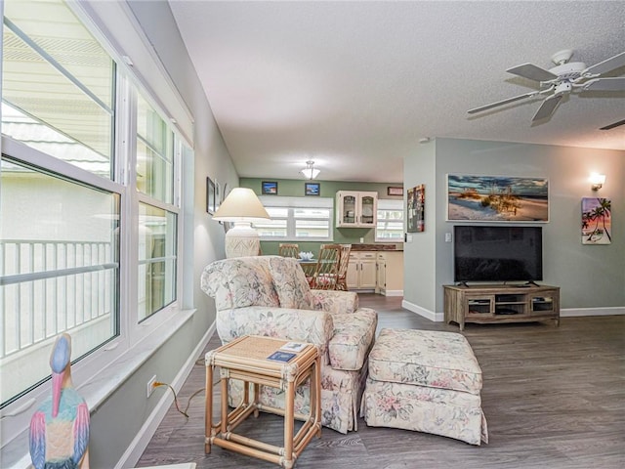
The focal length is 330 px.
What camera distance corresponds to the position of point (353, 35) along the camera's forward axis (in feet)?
7.10

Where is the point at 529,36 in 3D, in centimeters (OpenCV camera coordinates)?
(142, -129, 216)

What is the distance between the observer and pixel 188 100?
2455mm

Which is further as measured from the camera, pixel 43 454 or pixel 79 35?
pixel 79 35

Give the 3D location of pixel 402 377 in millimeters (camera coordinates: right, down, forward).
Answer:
(491, 778, 1795)

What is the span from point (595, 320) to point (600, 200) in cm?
175

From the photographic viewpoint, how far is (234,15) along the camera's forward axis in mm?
1980

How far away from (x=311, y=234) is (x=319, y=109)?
427cm

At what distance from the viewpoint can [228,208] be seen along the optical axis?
2877mm

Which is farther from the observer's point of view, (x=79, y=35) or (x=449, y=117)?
(x=449, y=117)

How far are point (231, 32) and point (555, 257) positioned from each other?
5031 mm

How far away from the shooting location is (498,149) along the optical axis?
459 centimetres

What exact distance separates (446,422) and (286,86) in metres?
2.76

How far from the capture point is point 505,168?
4598 millimetres

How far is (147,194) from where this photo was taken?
204 cm

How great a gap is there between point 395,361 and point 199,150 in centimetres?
234

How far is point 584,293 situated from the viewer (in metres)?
4.81

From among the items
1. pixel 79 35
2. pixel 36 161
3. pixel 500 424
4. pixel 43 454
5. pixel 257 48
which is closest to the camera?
pixel 43 454

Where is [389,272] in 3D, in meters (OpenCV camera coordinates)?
(1.55, 0.76, 6.67)

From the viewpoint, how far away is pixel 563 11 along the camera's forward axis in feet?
6.31

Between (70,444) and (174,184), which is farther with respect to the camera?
(174,184)

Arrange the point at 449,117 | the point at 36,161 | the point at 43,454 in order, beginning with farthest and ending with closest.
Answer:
the point at 449,117 → the point at 36,161 → the point at 43,454

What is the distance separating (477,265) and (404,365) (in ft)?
10.2
